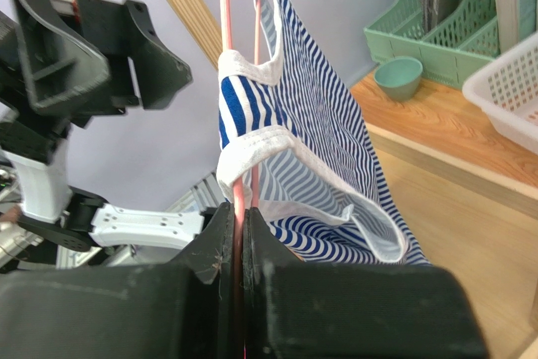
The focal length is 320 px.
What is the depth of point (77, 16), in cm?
26.6
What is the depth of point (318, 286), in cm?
3.3
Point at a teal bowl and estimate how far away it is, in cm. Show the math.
Location: (397, 74)
Opposite edges: (384, 92), (417, 60)
Size in pixels = √((417 - 384)² + (92 - 60)²) = 46 px
Physical size ≈ 8.9 cm
Depth = focal length · physical size / size in pixels = 320 · 8.9 / 46 = 61.9 cm
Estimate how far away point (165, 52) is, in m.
0.250
